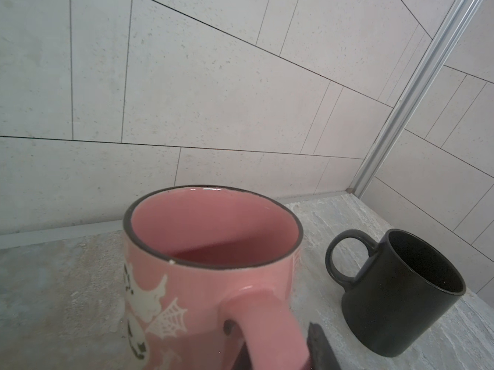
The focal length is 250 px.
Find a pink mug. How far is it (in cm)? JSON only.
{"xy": [183, 303], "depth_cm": 9.1}
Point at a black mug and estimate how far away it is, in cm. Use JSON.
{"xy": [406, 286], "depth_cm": 22.0}
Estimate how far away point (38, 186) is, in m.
0.222
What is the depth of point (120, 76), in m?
0.218
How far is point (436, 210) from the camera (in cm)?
53.4
